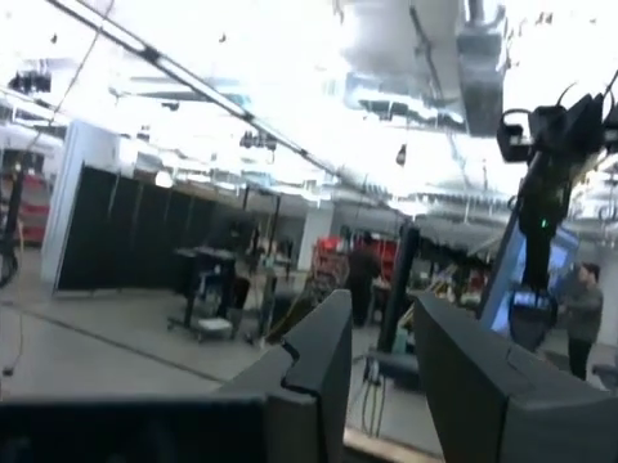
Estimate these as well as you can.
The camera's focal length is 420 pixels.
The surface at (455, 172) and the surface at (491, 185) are 48.9 centimeters apart.
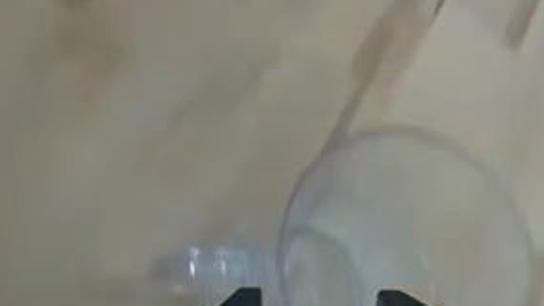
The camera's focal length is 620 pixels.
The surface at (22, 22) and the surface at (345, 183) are 14.2 centimeters apart.
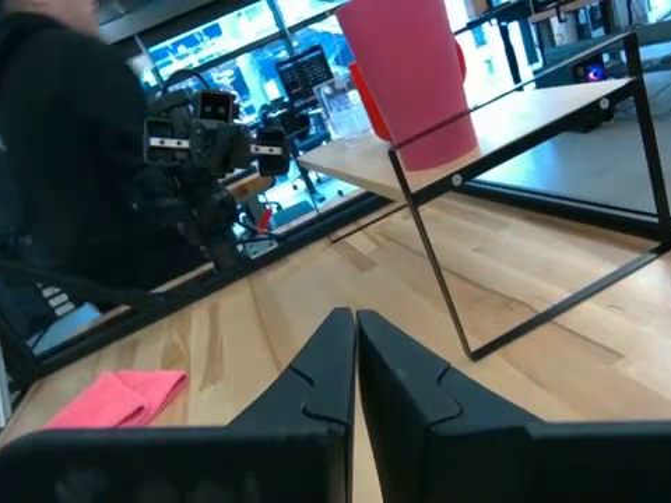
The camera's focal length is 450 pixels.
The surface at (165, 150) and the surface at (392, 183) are 33.7 centimeters apart.
